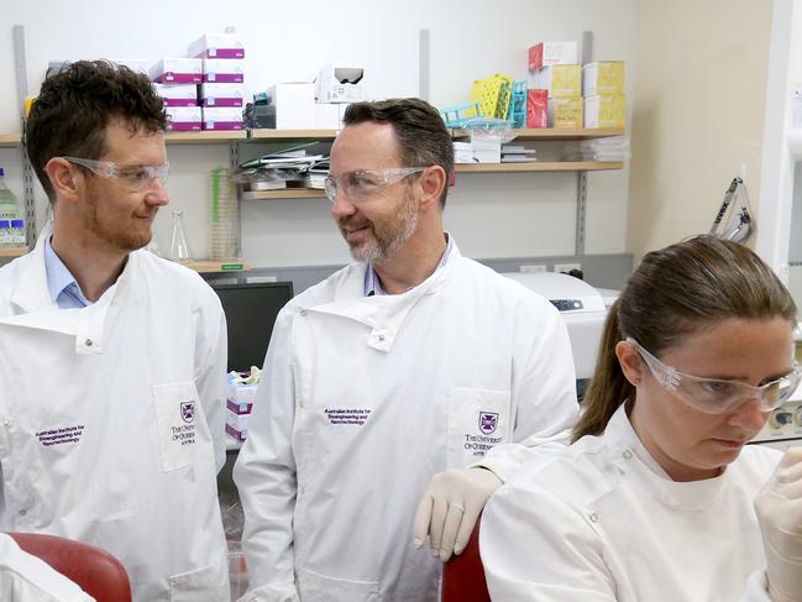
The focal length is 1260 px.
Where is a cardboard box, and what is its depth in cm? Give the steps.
Pixel: (218, 46)
Opposite edges: (188, 48), (242, 45)
Span in pixels = sqrt((242 - 188)**2 + (48 - 45)**2) = 54 px
Real span ~ 13.4 cm
Distance = focal length * real span / span in pixels = 1260 * 13.4 / 54 = 312.7 cm
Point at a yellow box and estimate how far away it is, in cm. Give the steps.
Pixel: (560, 80)
Opposite edges: (533, 79), (581, 82)
Span in pixels = sqrt((581 - 533)**2 + (82 - 79)**2) = 48 px
Real span ~ 13.1 cm
Distance = focal length * real span / span in pixels = 1260 * 13.1 / 48 = 343.9 cm
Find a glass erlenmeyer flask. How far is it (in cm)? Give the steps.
Pixel: (179, 240)
Opposite edges: (177, 210), (182, 261)
Span in pixels = sqrt((182 - 177)**2 + (261 - 210)**2) = 51 px
Real span ~ 13.3 cm
Distance = focal length * real span / span in pixels = 1260 * 13.3 / 51 = 328.6 cm
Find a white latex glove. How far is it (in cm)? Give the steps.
Pixel: (452, 508)
Opposite edges: (419, 548), (480, 469)
Span in pixels = sqrt((480 - 419)**2 + (548 - 469)**2) = 100 px
Real span ~ 16.1 cm
Distance = focal length * real span / span in pixels = 1260 * 16.1 / 100 = 202.9 cm
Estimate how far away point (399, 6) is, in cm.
342.9
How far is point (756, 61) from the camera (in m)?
3.154
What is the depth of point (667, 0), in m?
3.489
